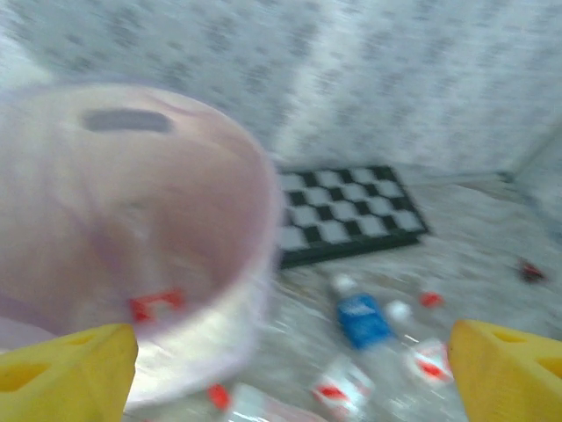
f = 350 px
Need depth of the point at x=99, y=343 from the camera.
77 millimetres.
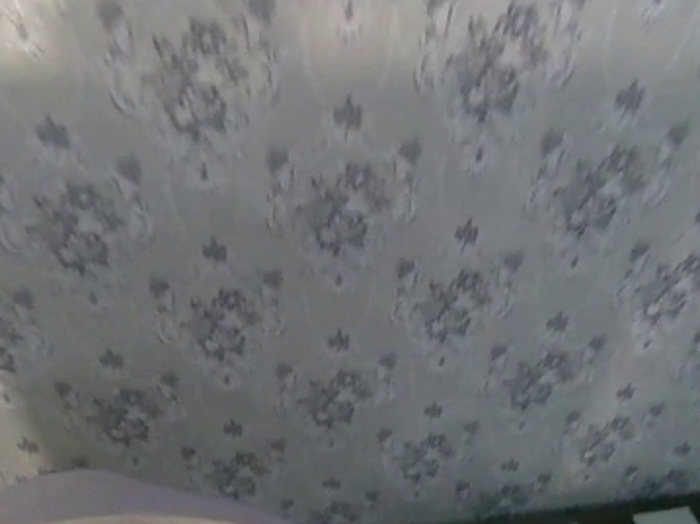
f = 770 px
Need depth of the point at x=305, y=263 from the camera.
357 millimetres.
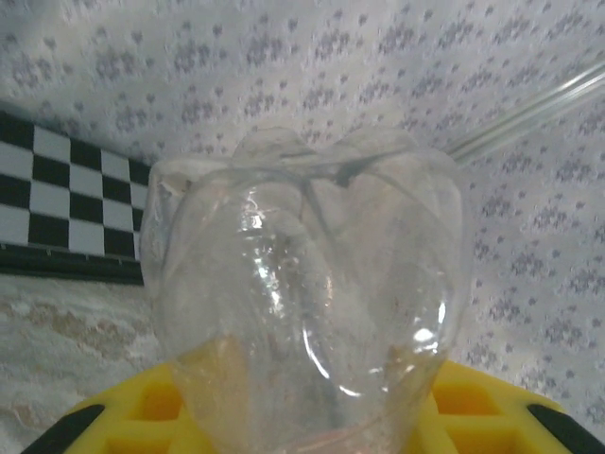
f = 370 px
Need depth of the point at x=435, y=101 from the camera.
607 millimetres.
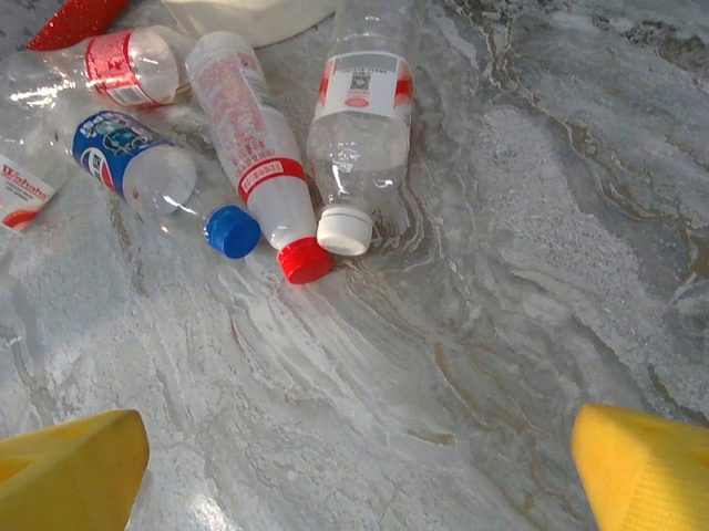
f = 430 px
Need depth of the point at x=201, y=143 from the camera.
369 millimetres.
